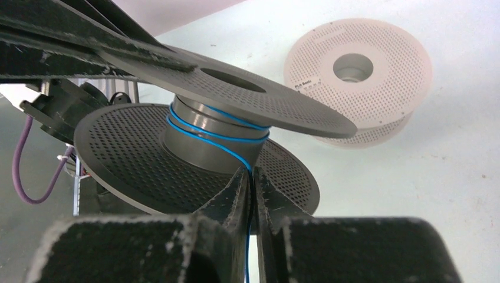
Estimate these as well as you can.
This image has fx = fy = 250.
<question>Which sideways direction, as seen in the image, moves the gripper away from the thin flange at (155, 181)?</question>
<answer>right</answer>
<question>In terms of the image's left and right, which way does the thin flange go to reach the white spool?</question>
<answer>right</answer>
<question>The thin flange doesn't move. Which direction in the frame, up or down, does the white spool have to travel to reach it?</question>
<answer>down</answer>
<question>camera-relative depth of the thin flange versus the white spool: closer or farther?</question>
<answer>closer</answer>
